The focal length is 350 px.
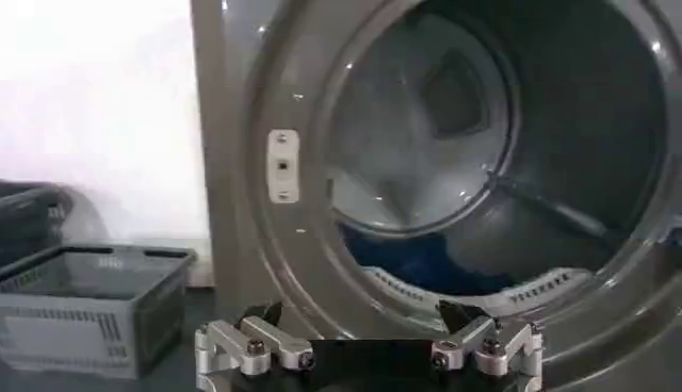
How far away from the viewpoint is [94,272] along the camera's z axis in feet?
2.141

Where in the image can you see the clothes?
(426, 261)
